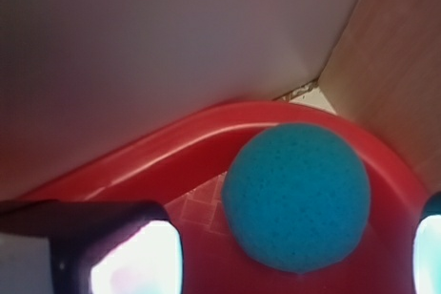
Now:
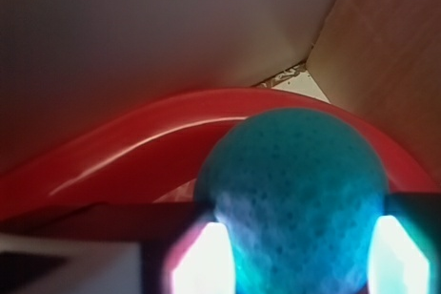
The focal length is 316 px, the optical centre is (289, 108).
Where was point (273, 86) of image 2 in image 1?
[291, 99]
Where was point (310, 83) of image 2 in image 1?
[320, 97]
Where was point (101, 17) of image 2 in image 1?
[184, 57]
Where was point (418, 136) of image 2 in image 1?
[402, 141]
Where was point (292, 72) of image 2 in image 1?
[307, 88]
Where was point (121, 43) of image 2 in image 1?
[192, 72]
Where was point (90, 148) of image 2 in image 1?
[159, 144]
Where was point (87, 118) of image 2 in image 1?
[158, 122]
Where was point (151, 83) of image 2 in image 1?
[205, 97]
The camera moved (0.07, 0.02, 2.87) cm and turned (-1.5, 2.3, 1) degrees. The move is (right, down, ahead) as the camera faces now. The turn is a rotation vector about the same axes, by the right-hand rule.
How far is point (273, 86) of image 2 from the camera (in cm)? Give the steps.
Match in image 1: (291, 99)
Lens distortion: small
Without the rotation = (291, 99) rotated by (1.5, -2.3, -1) degrees = (278, 91)
Parallax in x = 278 - 273 = 5 px, too small to triangulate
Estimated depth ≈ 11.6 cm
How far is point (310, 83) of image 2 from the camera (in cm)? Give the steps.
Match in image 1: (320, 97)
Lens distortion: small
Without the rotation = (320, 97) rotated by (1.5, -2.3, -1) degrees = (307, 88)
Parallax in y = 88 - 83 = 5 px, too small to triangulate
Estimated depth ≈ 11.9 cm
